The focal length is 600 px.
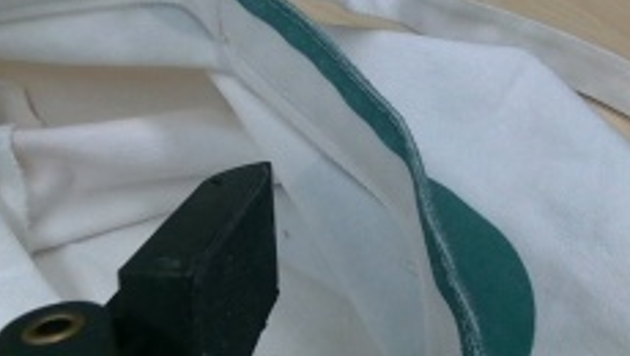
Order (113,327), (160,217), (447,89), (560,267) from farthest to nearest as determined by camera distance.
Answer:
1. (160,217)
2. (447,89)
3. (560,267)
4. (113,327)

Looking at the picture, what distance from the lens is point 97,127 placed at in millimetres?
226

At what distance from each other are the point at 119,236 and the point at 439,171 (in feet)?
0.411

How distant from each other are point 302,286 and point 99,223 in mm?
80

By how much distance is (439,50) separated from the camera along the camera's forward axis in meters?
0.223

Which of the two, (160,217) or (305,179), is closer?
(305,179)

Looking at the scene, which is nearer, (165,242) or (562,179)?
(165,242)

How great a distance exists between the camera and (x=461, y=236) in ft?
0.638

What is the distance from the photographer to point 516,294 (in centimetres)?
18.4

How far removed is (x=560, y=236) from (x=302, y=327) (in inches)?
3.83

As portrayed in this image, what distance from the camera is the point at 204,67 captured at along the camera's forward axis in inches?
8.85

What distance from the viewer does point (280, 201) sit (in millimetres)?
247

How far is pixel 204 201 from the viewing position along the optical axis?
0.292ft

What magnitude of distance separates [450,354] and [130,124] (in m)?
0.150

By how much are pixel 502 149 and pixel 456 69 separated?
36 mm

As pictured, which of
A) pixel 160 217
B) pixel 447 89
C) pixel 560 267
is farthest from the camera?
pixel 160 217

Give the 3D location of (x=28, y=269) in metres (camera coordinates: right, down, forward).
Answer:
(-0.092, 0.030, 0.211)

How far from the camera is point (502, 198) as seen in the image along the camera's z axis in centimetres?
19.7

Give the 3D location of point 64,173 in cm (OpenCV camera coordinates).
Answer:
(-8.8, -0.2, 22.9)

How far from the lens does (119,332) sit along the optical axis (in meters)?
0.072

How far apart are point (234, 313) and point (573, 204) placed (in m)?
0.146

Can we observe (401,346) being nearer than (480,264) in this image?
Yes

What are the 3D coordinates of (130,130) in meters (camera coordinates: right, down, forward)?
(-0.065, -0.017, 0.227)
